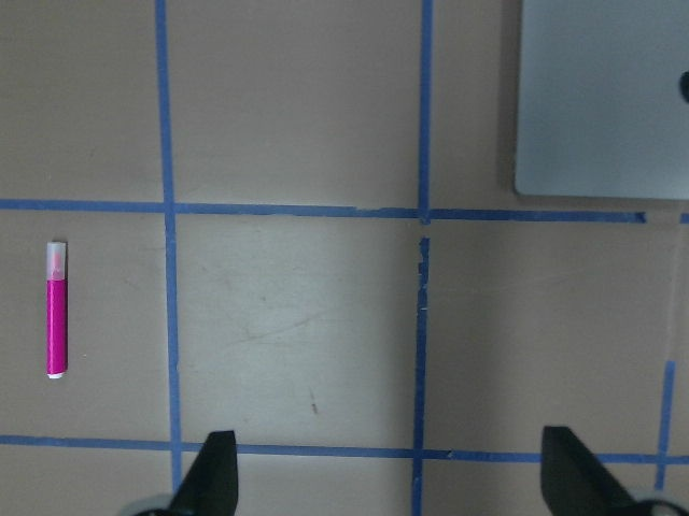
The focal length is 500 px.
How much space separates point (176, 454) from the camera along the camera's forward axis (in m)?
0.508

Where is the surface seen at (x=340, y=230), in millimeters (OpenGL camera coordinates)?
(-8, 25, -475)

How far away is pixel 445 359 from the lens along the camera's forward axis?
19.26 inches

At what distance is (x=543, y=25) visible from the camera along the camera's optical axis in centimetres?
44.3

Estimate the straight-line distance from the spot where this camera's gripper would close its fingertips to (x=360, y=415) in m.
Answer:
0.353

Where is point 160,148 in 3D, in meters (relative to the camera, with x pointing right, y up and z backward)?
(-0.177, 0.102, -0.468)

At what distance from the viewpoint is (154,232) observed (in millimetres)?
479

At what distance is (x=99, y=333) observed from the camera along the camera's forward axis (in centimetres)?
49.4

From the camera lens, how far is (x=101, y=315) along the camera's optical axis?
49.1cm

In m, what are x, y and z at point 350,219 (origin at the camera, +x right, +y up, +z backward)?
(0.001, 0.036, -0.473)

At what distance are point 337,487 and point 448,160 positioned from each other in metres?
0.345

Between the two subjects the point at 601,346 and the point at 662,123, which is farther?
the point at 601,346

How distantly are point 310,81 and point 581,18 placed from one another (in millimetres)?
248

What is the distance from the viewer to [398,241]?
0.475m

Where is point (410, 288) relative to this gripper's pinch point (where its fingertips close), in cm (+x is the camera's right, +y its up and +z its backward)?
(4.8, 2.8, -32.0)

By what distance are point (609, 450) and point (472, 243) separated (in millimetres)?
254

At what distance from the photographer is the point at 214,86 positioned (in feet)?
1.509

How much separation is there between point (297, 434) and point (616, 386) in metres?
0.319

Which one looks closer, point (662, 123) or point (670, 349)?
point (662, 123)

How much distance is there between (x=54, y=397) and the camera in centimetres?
50.3

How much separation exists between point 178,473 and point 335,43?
45.2cm

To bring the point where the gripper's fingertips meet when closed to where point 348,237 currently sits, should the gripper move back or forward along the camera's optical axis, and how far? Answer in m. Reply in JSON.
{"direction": "forward", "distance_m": 0.315}

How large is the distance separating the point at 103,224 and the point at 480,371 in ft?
1.290

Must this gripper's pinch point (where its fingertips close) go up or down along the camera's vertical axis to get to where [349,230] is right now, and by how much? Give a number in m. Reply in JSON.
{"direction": "up", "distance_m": 0.084}
